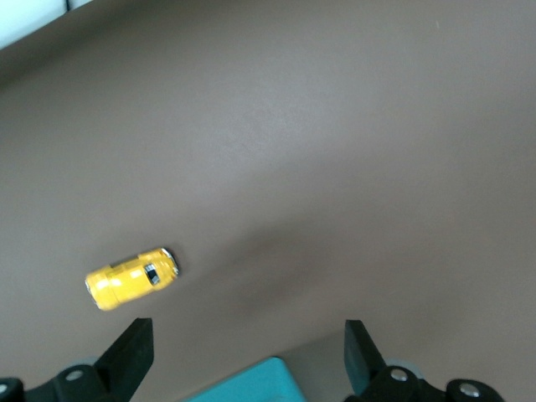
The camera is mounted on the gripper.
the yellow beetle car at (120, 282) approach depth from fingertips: 21.1cm
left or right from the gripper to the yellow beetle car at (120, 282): Left
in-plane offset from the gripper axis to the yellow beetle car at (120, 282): Left: 16.7cm, down: 4.8cm
